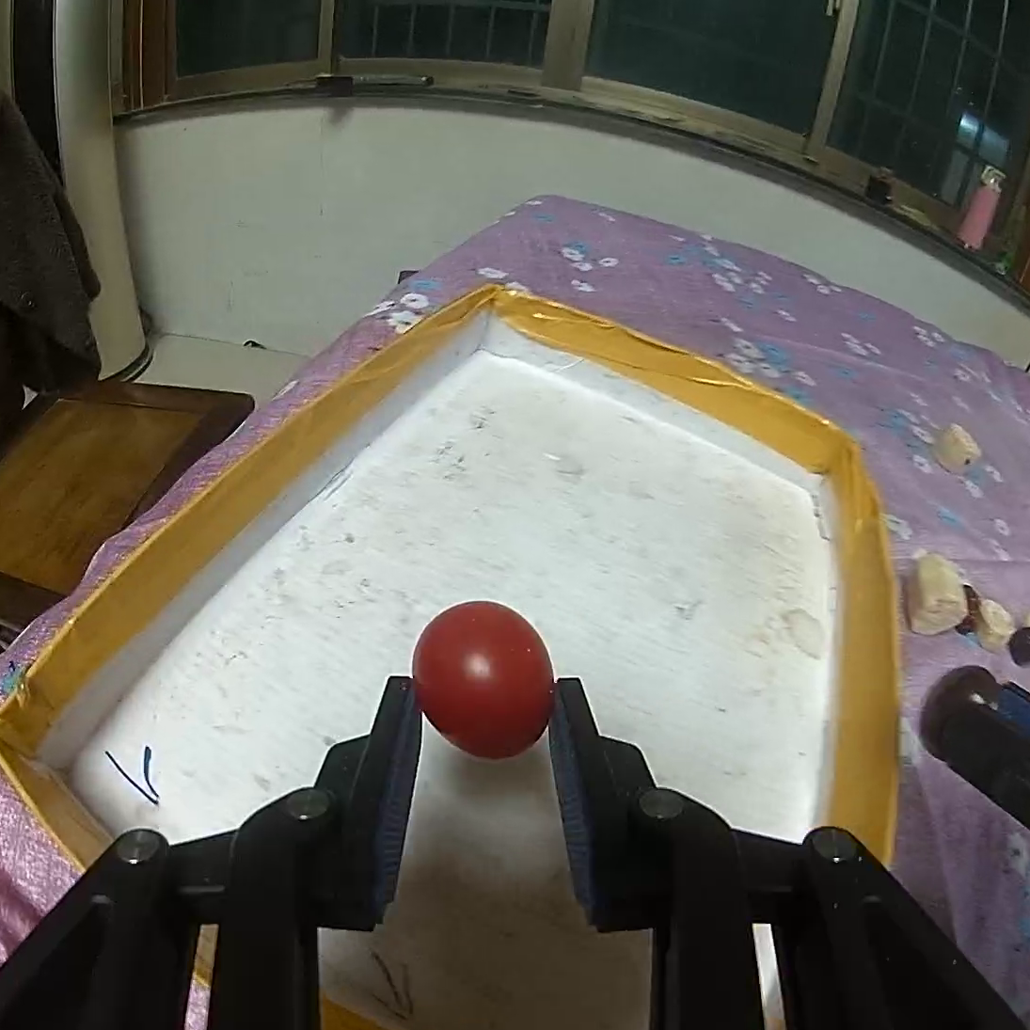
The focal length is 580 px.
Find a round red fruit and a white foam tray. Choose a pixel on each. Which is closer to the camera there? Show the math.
Round red fruit: pixel (483, 691), depth ≈ 10.4 cm
White foam tray: pixel (863, 586), depth ≈ 20.3 cm
Comparison: 10.4 < 20.3
Closer: round red fruit
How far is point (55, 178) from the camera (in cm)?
54.0
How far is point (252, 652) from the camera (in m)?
0.172
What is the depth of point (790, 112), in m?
0.917
